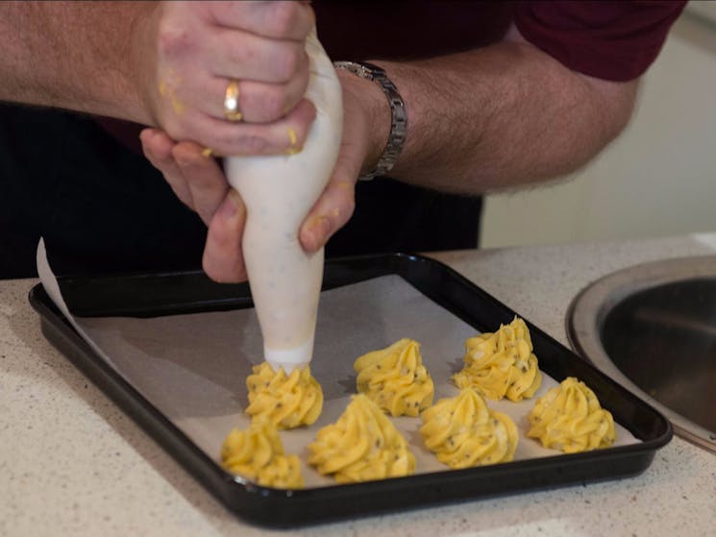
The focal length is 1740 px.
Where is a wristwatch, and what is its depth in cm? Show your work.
Location: (394, 113)
Opposite edges: (370, 63), (392, 168)
Size in pixels = sqrt((392 - 370)**2 + (168 - 63)**2) = 107 px
Physical size ~ 6.5 cm
Depth = focal length * physical size / size in pixels = 1740 * 6.5 / 107 = 105.7 cm
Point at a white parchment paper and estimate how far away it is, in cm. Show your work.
Location: (234, 342)
Opposite edges: (76, 328), (633, 438)
Size in pixels = sqrt((633 - 76)**2 + (438 - 328)**2) = 568 px
Physical size ~ 32.5 cm
Depth = focal length * physical size / size in pixels = 1740 * 32.5 / 568 = 99.6 cm
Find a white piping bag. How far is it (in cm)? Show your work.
Location: (283, 221)
Opposite edges: (274, 368), (314, 28)
Size in pixels = sqrt((314 - 274)**2 + (368 - 28)**2) = 342 px
Physical size ~ 17.4 cm
Depth = focal length * physical size / size in pixels = 1740 * 17.4 / 342 = 88.5 cm
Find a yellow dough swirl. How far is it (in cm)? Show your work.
Location: (361, 446)
Opposite edges: (309, 444), (411, 452)
Size in pixels = sqrt((411 - 309)**2 + (452 - 444)**2) = 102 px
Physical size ~ 5.1 cm
Depth = focal length * physical size / size in pixels = 1740 * 5.1 / 102 = 87.0 cm
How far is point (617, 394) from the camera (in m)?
0.96
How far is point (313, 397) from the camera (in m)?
0.92
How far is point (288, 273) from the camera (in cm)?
90.2
